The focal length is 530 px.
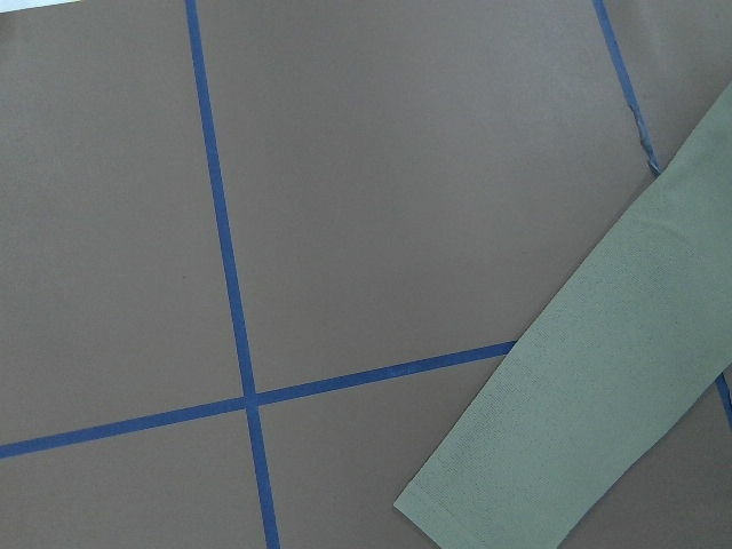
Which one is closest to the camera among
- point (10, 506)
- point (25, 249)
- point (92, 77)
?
point (10, 506)

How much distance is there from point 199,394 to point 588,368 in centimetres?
33.0

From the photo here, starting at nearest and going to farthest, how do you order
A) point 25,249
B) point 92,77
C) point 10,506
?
point 10,506
point 25,249
point 92,77

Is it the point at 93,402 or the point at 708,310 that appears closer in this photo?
the point at 93,402

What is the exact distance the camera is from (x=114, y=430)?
43.0 centimetres

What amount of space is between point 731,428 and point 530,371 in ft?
0.593

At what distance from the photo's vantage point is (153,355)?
1.452ft

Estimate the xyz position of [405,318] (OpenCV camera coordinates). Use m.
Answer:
(0.034, 0.035, 0.460)

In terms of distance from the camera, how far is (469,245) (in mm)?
476

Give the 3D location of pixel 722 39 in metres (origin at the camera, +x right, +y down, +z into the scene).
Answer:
(0.360, -0.241, 0.533)

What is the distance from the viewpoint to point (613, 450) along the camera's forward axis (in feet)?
1.464

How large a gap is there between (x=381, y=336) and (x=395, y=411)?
0.206 ft

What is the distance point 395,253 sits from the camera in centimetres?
47.1

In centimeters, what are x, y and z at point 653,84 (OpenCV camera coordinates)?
(28.1, -19.0, 51.9)

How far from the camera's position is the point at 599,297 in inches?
18.58

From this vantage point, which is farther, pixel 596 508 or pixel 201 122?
pixel 201 122

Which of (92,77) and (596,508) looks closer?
(596,508)

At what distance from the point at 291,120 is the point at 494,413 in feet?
1.040

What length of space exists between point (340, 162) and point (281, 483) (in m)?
0.280

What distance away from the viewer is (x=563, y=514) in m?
0.434

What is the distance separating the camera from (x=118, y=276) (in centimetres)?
45.4

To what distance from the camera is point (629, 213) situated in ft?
1.603

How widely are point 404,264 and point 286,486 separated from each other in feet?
0.684
